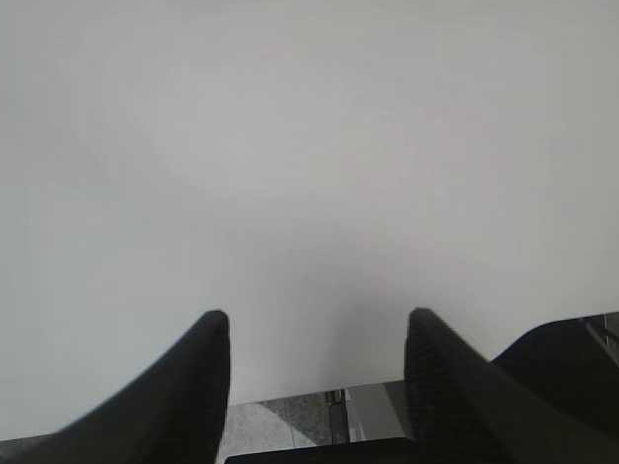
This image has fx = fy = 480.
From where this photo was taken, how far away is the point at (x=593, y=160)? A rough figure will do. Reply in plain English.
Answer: Roughly 333 mm from the viewpoint.
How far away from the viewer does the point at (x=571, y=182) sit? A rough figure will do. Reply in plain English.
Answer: Its depth is about 334 mm.
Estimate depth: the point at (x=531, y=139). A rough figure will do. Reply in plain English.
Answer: Its depth is about 333 mm.
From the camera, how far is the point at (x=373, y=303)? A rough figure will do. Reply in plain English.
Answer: It's roughly 338 mm from the lens.
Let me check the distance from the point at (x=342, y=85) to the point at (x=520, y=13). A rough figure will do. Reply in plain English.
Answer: Roughly 129 mm in a straight line.
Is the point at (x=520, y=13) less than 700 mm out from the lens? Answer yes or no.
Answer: Yes
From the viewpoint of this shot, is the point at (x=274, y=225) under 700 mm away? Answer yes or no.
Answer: Yes
